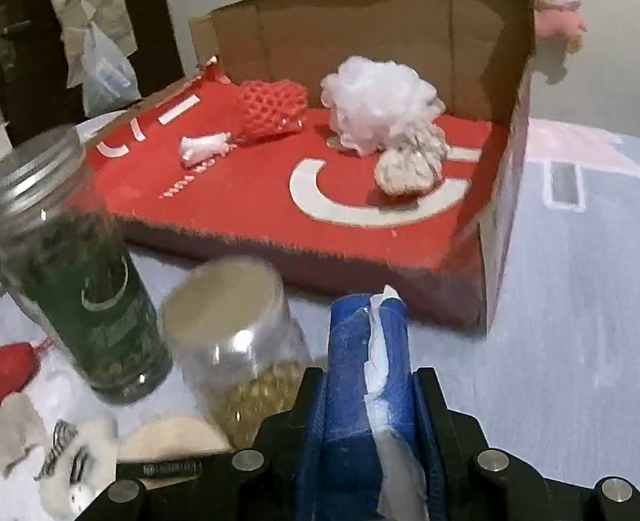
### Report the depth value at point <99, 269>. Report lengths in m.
0.156

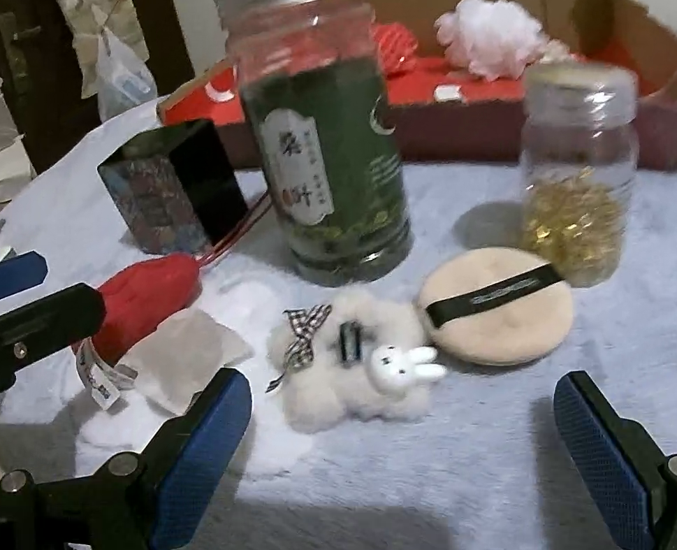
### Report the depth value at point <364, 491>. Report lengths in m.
0.113

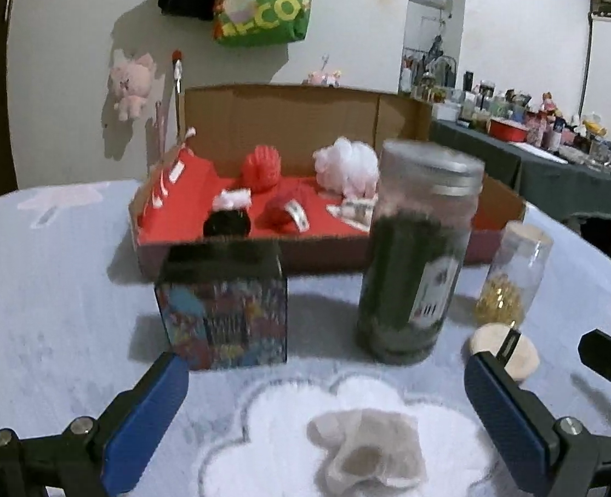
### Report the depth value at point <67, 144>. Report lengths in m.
1.125

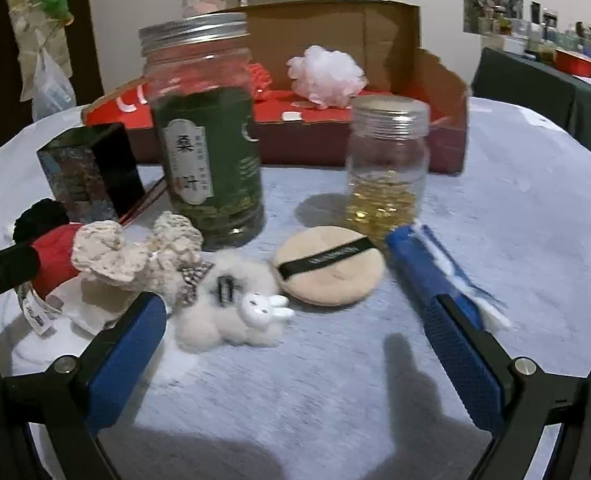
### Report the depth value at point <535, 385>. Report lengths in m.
0.056

